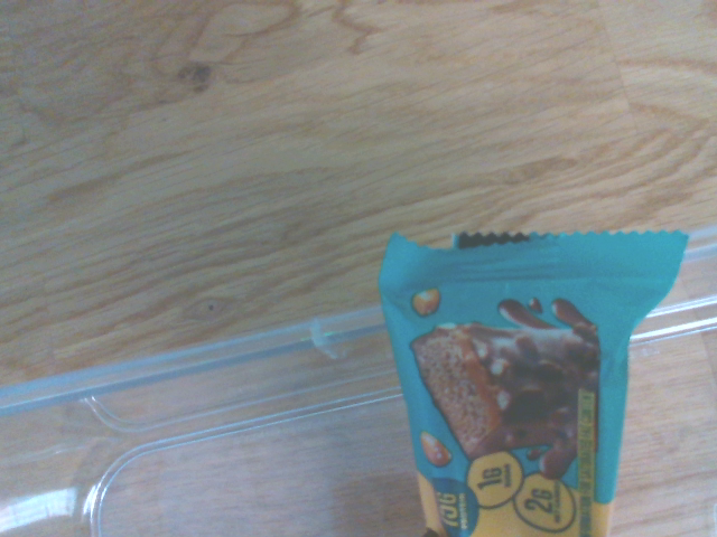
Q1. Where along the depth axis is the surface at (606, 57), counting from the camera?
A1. 0.221m

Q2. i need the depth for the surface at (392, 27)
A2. 0.231m

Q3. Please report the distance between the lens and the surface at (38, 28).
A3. 0.247m

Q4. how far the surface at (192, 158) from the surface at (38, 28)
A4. 0.077m

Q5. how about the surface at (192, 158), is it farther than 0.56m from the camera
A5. No

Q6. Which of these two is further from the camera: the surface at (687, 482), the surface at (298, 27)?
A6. The surface at (298, 27)

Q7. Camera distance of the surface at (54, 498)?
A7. 0.222m

